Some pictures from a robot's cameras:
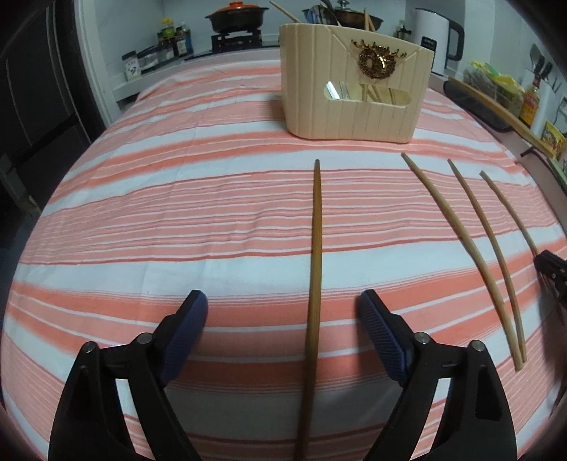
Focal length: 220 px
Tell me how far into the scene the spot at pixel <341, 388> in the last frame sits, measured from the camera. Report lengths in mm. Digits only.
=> 86
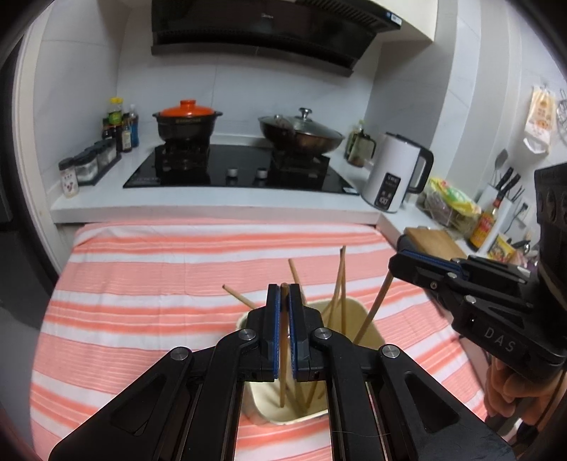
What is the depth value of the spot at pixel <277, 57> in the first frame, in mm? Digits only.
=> 451
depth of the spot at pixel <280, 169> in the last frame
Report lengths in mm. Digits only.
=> 742
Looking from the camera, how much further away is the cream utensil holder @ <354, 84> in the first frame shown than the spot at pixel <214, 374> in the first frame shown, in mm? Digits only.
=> 70
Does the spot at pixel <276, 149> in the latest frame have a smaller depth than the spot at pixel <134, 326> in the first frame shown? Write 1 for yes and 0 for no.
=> 0
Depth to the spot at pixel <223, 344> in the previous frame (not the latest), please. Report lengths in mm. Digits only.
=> 101
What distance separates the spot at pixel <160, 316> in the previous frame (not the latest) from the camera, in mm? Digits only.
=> 109
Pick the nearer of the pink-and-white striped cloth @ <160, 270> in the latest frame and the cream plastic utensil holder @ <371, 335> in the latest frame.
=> cream plastic utensil holder
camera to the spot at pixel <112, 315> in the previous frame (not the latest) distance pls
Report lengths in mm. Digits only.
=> 107
